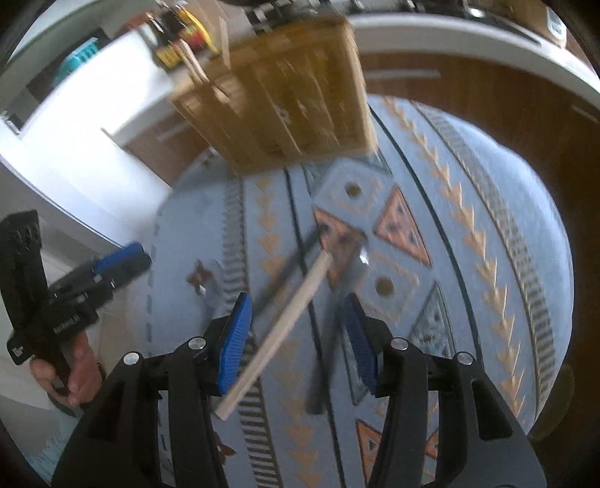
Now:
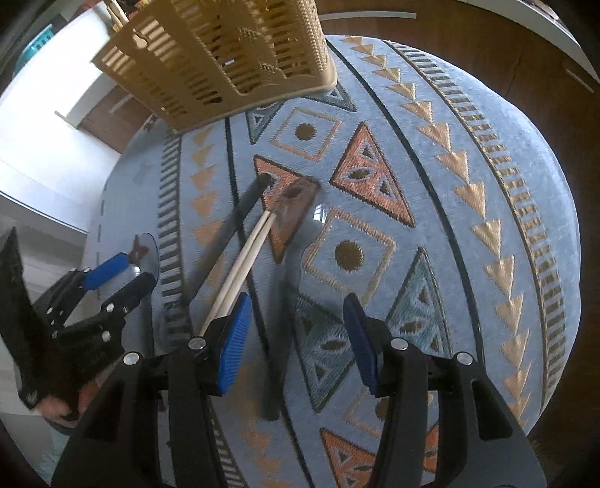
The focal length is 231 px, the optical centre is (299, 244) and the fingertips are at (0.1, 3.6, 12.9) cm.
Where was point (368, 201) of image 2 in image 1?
[400, 248]
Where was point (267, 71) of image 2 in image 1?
[323, 133]
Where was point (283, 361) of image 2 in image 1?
[332, 366]
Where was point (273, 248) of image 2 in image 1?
[330, 281]
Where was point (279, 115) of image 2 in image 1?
[332, 174]
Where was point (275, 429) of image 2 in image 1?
[318, 422]
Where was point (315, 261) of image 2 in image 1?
[360, 290]
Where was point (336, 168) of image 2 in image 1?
[376, 222]
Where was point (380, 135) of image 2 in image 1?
[409, 195]
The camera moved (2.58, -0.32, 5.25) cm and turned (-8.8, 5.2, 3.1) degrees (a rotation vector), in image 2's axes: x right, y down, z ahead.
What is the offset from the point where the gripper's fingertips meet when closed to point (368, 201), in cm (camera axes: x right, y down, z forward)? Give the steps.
Match in image 1: (400, 248)
Lens distortion: small
Without the rotation = (400, 248) rotated by (8.8, -5.2, -3.1) degrees = (376, 208)
Parallax in x = 376 - 368 = 8 px, too small to triangulate
Estimated depth ≈ 14.0 cm
Right of the camera ≈ 4.4 cm
Down from the camera ≈ -2.7 cm
Offset = (right, down, depth) - fingertips = (4.4, -2.7, 14.0) - (0.1, 3.6, 12.9) = (4.3, -6.3, 1.1) cm
Is that point where the fingertips would close? no
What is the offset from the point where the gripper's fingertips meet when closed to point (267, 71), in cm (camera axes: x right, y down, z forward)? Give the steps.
Match in image 1: (323, 133)
Lens distortion: too large to triangulate
Estimated depth ≈ 14.9 cm
Right of the camera ≈ -2.6 cm
Down from the camera ≈ -14.2 cm
Offset = (right, down, depth) - fingertips = (-2.6, -14.2, 14.9) - (0.1, 3.6, 12.9) = (-2.7, -17.8, 2.0) cm
Is that point where the fingertips would close? no
